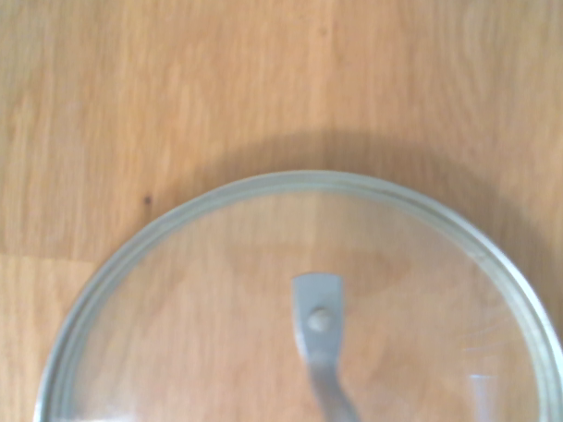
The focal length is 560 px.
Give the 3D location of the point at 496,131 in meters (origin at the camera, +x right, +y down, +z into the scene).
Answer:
(0.069, -0.025, 0.180)

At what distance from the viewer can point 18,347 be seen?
17.6cm

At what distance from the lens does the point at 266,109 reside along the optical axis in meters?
0.176

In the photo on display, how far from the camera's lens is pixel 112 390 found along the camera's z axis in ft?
0.579

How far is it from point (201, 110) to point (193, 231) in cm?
3.8

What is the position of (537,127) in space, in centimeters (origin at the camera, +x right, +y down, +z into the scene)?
(8.2, -2.7, 18.0)

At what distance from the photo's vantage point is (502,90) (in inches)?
7.05

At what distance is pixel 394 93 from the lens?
177 mm

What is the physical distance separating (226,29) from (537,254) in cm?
12.2

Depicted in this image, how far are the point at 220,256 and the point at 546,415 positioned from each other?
118 millimetres

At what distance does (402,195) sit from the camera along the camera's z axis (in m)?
0.175

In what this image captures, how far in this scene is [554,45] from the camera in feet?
0.589

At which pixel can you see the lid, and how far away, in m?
(220, 310), 0.178 m

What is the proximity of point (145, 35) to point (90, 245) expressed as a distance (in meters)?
0.067

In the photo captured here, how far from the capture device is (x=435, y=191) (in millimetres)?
180
